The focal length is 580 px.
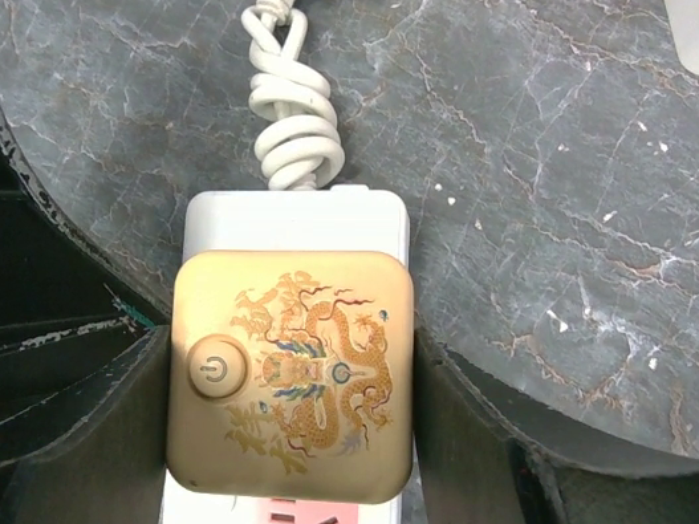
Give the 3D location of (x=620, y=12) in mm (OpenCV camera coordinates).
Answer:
(102, -95, 228)

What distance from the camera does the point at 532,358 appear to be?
0.691 ft

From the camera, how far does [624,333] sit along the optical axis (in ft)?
0.686

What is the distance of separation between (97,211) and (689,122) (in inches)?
9.18

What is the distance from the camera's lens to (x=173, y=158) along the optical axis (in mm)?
238

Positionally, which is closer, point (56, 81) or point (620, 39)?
point (620, 39)

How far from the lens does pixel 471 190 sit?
22.3 centimetres

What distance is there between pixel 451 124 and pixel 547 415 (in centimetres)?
15.6

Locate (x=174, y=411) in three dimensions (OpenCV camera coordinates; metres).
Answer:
(-0.039, 0.033, 0.123)

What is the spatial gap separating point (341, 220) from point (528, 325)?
7.9 centimetres

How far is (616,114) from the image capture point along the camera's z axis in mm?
222

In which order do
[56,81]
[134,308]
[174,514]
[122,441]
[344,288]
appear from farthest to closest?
[56,81], [174,514], [134,308], [344,288], [122,441]

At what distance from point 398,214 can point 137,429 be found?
0.115 m

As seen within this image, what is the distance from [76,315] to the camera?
0.484 ft

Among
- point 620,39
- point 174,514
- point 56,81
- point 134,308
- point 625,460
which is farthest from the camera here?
point 56,81

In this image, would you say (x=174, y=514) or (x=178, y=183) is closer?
(x=174, y=514)

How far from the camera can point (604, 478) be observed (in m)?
0.056

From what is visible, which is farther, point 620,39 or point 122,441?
point 620,39

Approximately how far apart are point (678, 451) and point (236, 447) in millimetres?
159

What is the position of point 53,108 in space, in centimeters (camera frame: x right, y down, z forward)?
(-13.4, -7.0, 24.8)

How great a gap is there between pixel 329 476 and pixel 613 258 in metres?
0.143

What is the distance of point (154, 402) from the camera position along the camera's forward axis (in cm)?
11.8

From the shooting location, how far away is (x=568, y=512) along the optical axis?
6.3 centimetres
